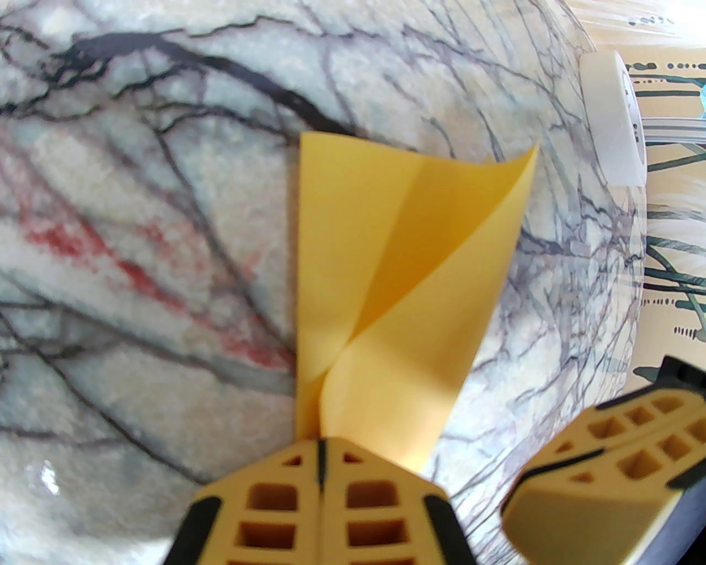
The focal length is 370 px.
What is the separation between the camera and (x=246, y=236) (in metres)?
0.078

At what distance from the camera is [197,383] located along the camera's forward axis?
75mm

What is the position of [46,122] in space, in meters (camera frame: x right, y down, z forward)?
(-0.054, -0.030, 0.052)

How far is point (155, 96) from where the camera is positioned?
6.4cm

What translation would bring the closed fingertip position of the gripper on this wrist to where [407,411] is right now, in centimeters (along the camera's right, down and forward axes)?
(3.1, -0.4, 1.0)

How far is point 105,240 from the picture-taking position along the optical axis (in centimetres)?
6.3

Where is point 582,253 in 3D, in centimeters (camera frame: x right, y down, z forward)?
(16.8, -1.1, 18.8)

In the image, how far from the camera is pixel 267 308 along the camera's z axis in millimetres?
82

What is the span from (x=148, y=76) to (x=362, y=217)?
0.197 ft

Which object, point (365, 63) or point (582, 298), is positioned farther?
point (582, 298)

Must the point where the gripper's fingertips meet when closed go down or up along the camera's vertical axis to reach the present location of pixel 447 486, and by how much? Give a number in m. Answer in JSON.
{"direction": "down", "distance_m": 0.049}

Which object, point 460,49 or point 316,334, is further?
point 460,49

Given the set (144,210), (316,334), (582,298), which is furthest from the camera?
(582,298)

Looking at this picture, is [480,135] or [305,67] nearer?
[305,67]

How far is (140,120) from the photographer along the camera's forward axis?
0.206 feet

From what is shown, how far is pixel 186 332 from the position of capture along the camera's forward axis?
0.073 metres

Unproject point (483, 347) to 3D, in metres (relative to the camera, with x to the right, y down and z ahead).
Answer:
(0.064, 0.029, 0.130)

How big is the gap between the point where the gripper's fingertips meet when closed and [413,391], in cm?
3.6

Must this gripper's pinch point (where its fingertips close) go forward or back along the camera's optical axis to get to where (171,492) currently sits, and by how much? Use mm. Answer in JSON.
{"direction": "back", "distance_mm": 19}

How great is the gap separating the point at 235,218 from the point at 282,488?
0.059 meters

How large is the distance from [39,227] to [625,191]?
0.444 m

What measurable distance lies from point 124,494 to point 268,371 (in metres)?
0.050

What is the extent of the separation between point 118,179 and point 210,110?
2.4 centimetres

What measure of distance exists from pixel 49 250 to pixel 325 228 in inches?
2.42

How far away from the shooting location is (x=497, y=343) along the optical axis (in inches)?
5.36

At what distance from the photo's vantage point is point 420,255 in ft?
0.317

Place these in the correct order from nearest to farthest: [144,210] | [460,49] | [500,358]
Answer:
[144,210], [460,49], [500,358]
